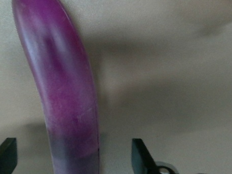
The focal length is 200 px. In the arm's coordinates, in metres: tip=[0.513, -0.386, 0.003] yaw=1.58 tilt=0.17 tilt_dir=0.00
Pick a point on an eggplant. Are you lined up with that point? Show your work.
Eggplant: pixel (63, 92)
Going straight down, the gripper lands at: (74, 142)
Offset right in the picture ≈ -0.004 m
Offset up in the picture ≈ 0.054 m
Picture right, in the arm's axes = (cos(yaw), sin(yaw)) = (cos(1.58), sin(1.58)) = (-0.009, 1.000)
Picture up, in the arm's axes = (-sin(yaw), cos(yaw)) = (-1.000, -0.009)
Move = offset right · picture right + offset up · picture up = -0.004 · (-0.009, 1.000) + 0.054 · (-1.000, -0.009) = (-0.054, -0.004) m
New position = tip + move = (0.513, -0.386) + (-0.054, -0.004) = (0.459, -0.390) m
Length of the move = √((-0.054)² + (-0.004)²) = 0.054 m
Lined up (within 0.02 m)? 0.054 ≥ 0.02, so no
